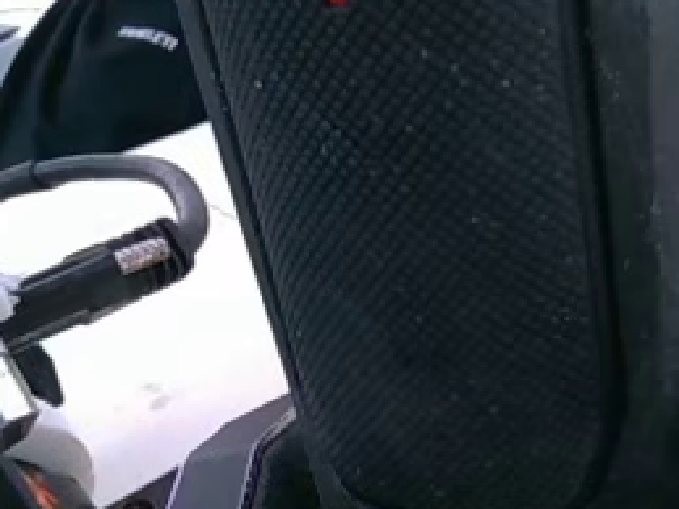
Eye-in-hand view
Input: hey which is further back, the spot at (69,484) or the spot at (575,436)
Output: The spot at (69,484), by depth.
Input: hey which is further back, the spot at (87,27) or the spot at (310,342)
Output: The spot at (87,27), by depth.
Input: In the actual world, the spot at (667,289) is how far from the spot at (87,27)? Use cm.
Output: It's about 92.5 cm.
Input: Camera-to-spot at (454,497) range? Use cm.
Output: Roughly 6.8 cm from the viewpoint.
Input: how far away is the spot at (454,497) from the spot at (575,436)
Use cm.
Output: That's roughly 1.0 cm.
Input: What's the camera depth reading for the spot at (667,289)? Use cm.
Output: I'd say 6.2 cm.
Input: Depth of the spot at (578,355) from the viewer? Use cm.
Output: It's 6.2 cm away.
